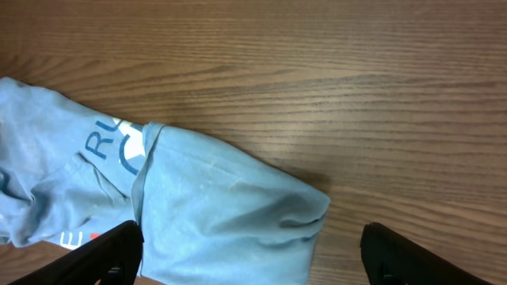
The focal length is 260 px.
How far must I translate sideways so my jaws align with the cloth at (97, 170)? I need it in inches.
left 7.7
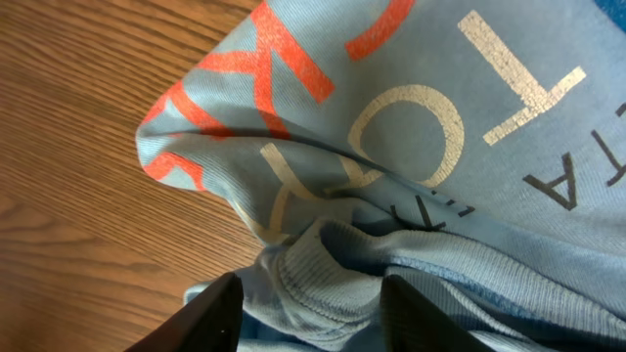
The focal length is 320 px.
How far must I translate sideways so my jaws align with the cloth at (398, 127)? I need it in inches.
right 1.1
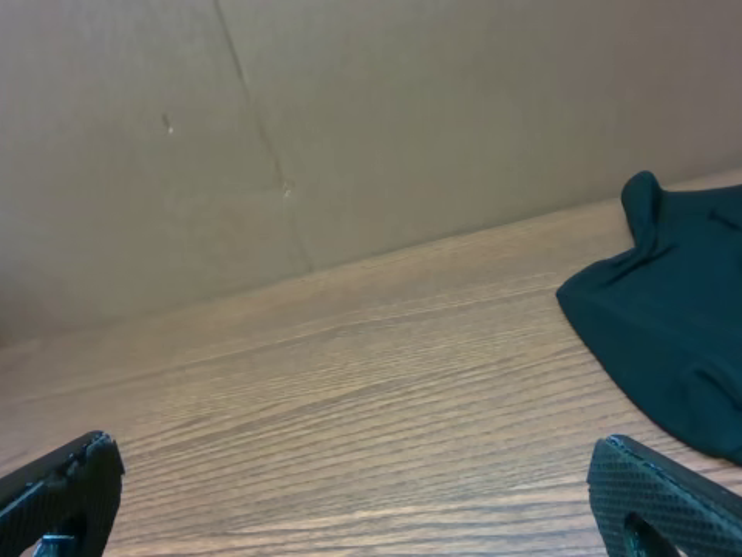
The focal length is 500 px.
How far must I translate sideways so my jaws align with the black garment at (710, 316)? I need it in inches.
right 9.9
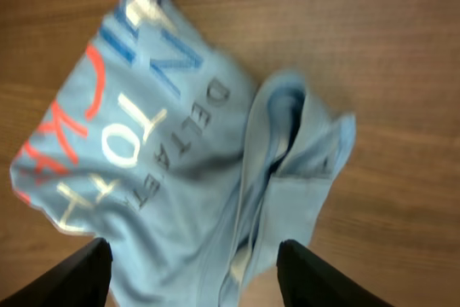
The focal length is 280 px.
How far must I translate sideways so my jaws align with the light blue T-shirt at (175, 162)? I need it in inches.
left 0.5
